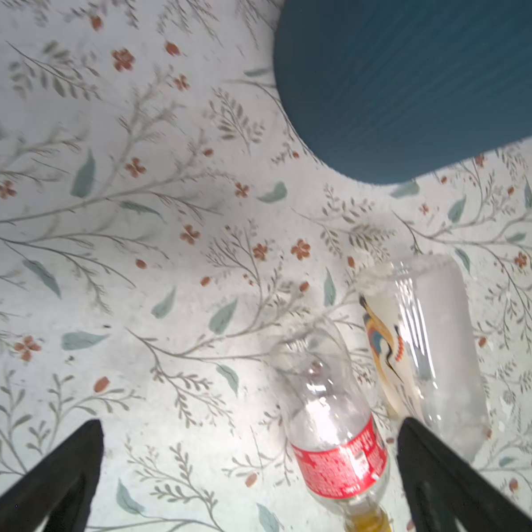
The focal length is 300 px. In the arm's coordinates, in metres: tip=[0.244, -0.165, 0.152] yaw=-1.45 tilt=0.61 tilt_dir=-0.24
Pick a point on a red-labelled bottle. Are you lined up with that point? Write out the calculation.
Red-labelled bottle: at (334, 442)
Going straight down, the gripper lands at: (203, 355)
Error right in the picture: about 0.076 m
Error up in the picture: about -0.044 m
Picture right, in the arm's axes = (cos(yaw), sin(yaw)) = (cos(-1.45), sin(-1.45)) = (0.121, -0.993)
Picture up, in the arm's axes = (-sin(yaw), cos(yaw)) = (0.993, 0.121)
Move = error right * picture right + error up * picture up = 0.076 * (0.121, -0.993) + (-0.044) * (0.993, 0.121) = (-0.034, -0.081) m
New position = tip + move = (0.244, -0.165) + (-0.034, -0.081) = (0.210, -0.246) m
Distance to move = sqrt((-0.034)^2 + (-0.081)^2) = 0.088 m
Lined up (within 0.02 m)? 0.088 >= 0.02, so no
